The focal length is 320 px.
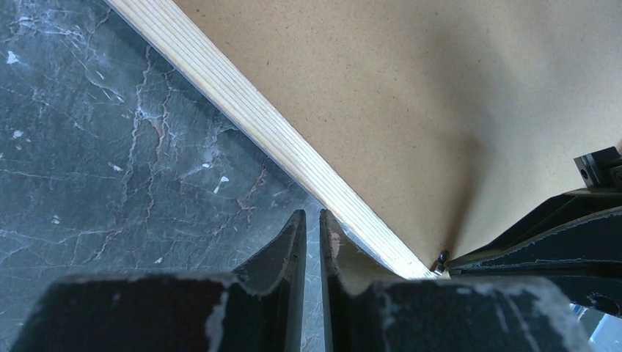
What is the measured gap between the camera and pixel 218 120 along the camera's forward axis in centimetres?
13.9

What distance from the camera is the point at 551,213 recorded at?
6.52 inches

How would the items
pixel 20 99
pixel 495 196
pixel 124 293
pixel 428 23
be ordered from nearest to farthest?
pixel 124 293
pixel 20 99
pixel 428 23
pixel 495 196

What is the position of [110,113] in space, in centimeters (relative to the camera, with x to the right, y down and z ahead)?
(-8.0, -2.5, 12.3)

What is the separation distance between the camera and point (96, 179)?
0.126 m

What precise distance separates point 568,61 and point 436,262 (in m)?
0.155

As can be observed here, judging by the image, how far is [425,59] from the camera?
6.30 inches

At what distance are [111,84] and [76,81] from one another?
1.1 cm

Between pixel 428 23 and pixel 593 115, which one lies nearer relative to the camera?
pixel 428 23

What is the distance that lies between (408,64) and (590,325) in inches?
13.89

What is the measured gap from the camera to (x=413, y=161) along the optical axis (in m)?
0.172

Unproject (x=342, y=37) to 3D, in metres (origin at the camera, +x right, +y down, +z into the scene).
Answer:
(0.012, -0.062, 0.141)

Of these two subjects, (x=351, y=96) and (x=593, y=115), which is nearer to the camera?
(x=351, y=96)

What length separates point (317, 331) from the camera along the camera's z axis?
189mm

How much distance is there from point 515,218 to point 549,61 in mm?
104

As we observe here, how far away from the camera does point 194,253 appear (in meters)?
0.149

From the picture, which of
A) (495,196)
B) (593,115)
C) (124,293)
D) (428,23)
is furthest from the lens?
(593,115)

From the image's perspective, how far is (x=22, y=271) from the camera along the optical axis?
0.124m

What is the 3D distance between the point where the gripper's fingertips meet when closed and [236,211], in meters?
0.036

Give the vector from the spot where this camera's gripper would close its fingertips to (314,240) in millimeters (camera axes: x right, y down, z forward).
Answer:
(1, 16, 24)

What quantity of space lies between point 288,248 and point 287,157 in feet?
0.171

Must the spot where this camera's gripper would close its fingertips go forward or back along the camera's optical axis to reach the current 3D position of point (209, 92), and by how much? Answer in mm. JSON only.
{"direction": "back", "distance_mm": 30}

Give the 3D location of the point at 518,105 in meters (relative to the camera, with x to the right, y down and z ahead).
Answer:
(0.125, -0.044, 0.195)

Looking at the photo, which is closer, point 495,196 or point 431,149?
point 431,149

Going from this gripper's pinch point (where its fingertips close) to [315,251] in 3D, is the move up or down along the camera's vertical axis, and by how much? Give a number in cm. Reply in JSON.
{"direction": "down", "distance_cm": 2.2}

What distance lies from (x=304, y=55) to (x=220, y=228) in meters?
0.088

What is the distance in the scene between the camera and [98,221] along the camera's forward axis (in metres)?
0.130
